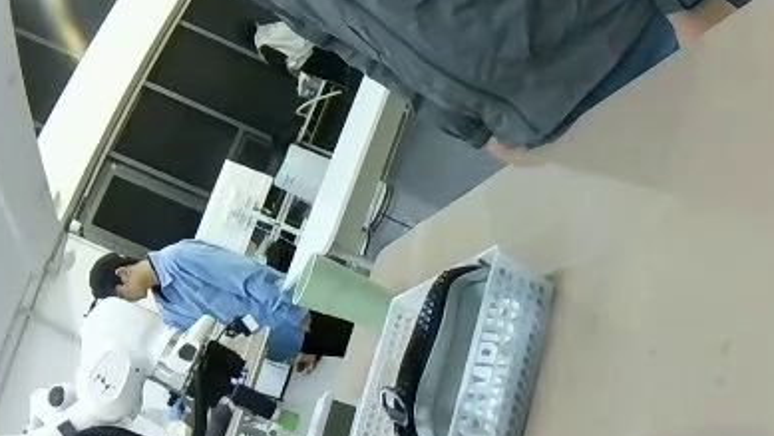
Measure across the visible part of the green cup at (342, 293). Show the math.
Actual size ≈ 7.7 cm
Edge pixels: (335, 316), (351, 268)
Size in the image = √((351 - 335)² + (316 - 268)²) = 51 px
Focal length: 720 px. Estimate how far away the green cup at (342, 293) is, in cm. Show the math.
Depth = focal length · actual size / size in the image = 720 · 7.7 / 51 = 108.7 cm
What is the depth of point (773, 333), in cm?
42.1
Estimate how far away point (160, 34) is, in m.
5.291
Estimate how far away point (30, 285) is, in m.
4.904
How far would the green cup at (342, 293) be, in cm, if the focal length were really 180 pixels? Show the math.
Depth = focal length · actual size / size in the image = 180 · 7.7 / 51 = 27.2 cm
